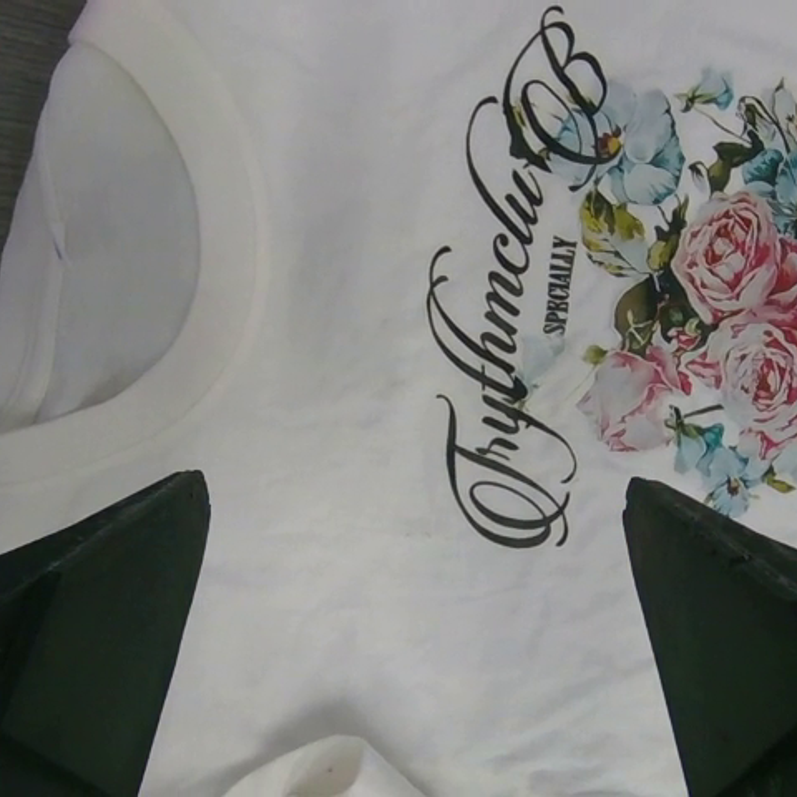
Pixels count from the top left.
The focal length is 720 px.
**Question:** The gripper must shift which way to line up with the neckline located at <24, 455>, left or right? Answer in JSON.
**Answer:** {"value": "left"}

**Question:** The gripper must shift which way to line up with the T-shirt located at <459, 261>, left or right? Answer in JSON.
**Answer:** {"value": "right"}

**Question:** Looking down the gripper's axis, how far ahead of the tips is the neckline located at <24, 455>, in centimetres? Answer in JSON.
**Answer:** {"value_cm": 7.4}

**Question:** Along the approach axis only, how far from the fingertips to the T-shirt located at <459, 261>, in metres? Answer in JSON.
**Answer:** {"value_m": 0.157}

